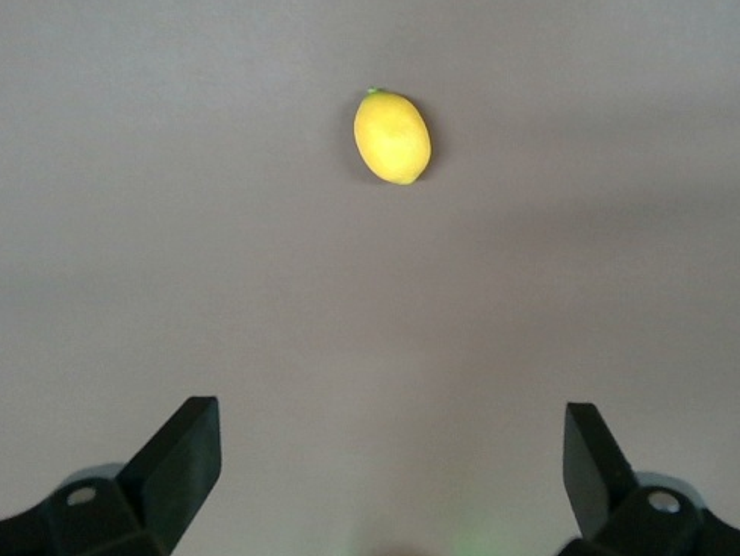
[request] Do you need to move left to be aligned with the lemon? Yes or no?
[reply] Yes.
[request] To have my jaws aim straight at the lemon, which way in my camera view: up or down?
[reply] Up.
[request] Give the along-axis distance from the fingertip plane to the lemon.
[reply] 0.37 meters.
